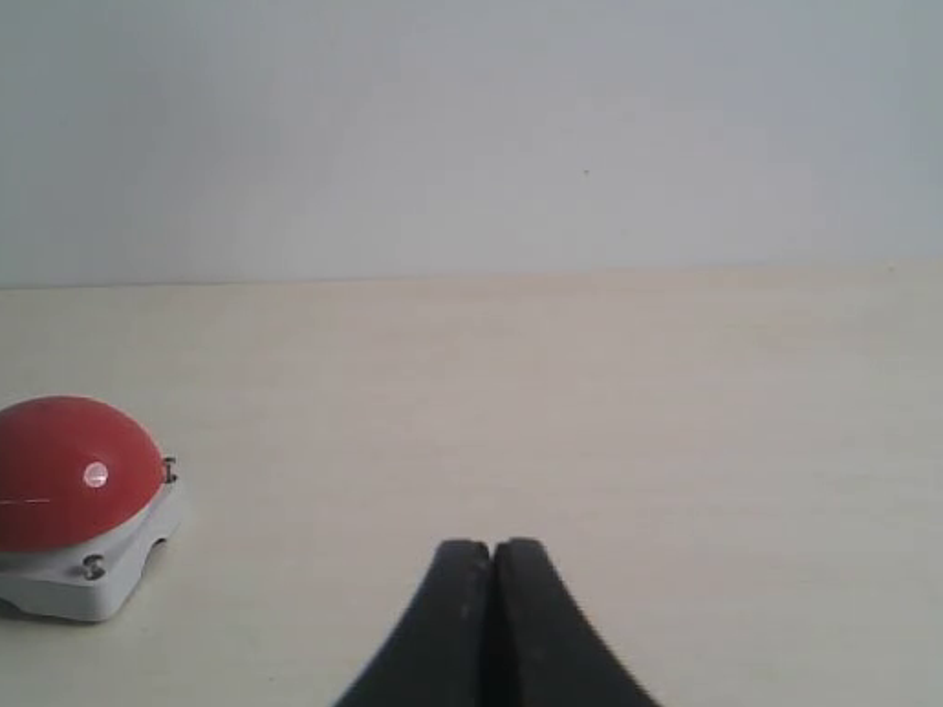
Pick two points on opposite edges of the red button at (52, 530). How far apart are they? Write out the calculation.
Real span ≈ 9.7 cm
Opposite edges: (42, 615), (70, 396)
Apparent span = √((70 - 42)² + (615 - 396)²) = 221 px
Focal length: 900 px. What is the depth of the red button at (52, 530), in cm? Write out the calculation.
Distance from the camera = focal length · real span / apparent span = 900 · 9.7 / 221 = 39.5 cm
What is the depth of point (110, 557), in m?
0.399
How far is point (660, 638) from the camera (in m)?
0.380
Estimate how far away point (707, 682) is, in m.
0.359
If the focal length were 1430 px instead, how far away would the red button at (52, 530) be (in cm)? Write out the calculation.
Distance from the camera = focal length · real span / apparent span = 1430 · 9.7 / 221 = 62.8 cm
